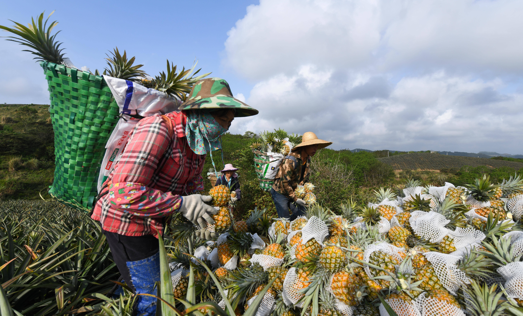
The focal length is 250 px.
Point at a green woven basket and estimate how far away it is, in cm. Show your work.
Position in the image: (78, 131)
Edges: (77, 69), (79, 209)
Size in the image = √((79 - 77)² + (209 - 69)²) = 140 px
Actual size ≈ 65.7 cm
Depth = focal length × actual size / size in the image = 250 × 65.7 / 140 = 117.3 cm
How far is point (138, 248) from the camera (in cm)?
106.9
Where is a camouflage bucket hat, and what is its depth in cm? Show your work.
Position in the image: (215, 98)
Edges: (190, 92), (257, 110)
Size in the image = √((257 - 190)² + (110 - 92)²) = 69 px
Actual size ≈ 32.2 cm
Depth = focal length × actual size / size in the image = 250 × 32.2 / 69 = 116.7 cm
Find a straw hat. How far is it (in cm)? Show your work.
Position in the image: (312, 141)
Edges: (293, 147), (331, 142)
Size in the image = √((331 - 293)² + (147 - 142)²) = 38 px
Actual size ≈ 38.5 cm
Depth = focal length × actual size / size in the image = 250 × 38.5 / 38 = 253.3 cm
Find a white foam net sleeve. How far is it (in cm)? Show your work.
Position in the image: (447, 270)
Edges: (431, 251), (460, 285)
Size in the image = √((460 - 431)² + (285 - 251)²) = 45 px
Actual size ≈ 14.1 cm
Depth = focal length × actual size / size in the image = 250 × 14.1 / 45 = 78.3 cm
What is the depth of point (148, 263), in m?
1.088
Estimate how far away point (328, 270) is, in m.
0.911
